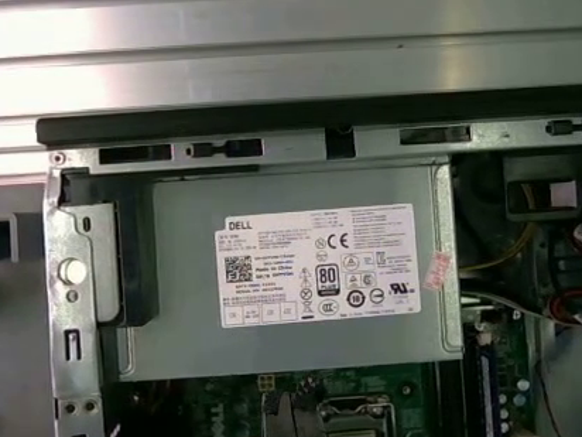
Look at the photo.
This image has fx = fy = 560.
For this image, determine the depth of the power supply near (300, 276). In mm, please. Around 215 mm.
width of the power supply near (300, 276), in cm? Around 7.5 cm.
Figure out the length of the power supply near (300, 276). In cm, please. Around 11.3 cm.
